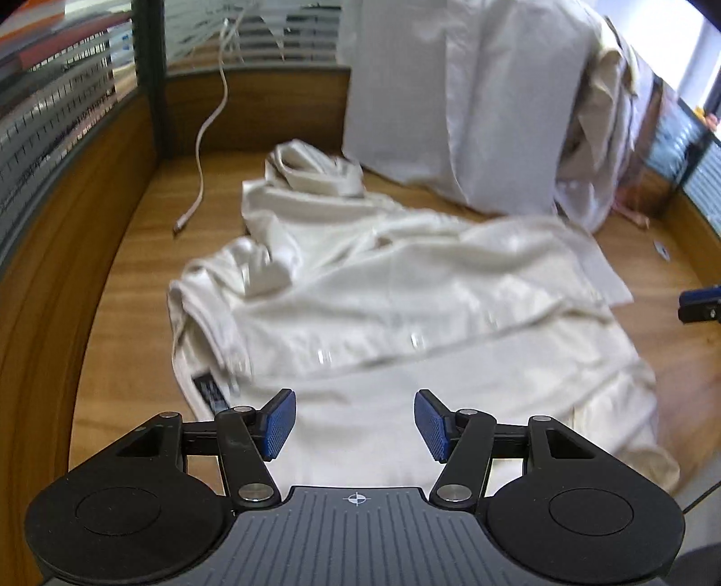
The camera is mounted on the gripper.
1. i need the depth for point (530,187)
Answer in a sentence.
I'd say 43.6 cm.
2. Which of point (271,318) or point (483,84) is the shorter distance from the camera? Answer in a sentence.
That's point (271,318).
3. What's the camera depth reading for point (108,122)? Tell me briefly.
25.2 cm from the camera.
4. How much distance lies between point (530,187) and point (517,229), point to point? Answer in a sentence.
It's about 9.0 cm.
